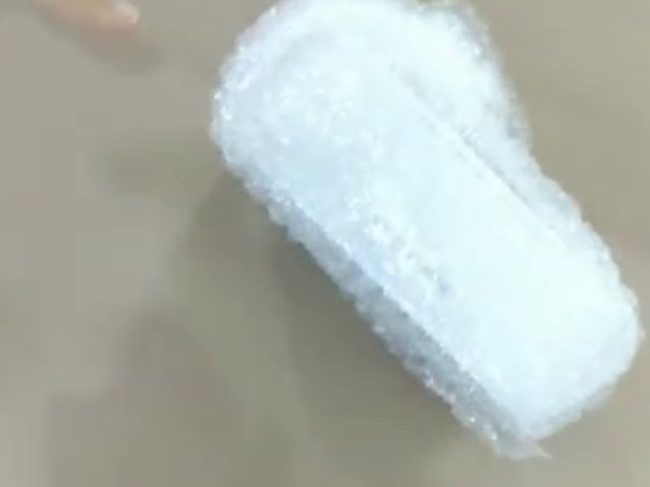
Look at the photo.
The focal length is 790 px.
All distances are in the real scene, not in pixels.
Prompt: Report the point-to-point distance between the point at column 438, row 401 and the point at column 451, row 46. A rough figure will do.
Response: about 14 cm

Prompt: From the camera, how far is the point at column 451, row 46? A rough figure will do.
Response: about 22 cm

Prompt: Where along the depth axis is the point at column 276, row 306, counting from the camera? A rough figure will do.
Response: about 30 cm

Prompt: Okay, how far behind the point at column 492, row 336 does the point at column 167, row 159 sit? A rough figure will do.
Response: about 8 cm

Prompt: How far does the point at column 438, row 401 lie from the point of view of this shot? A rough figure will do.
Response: about 30 cm

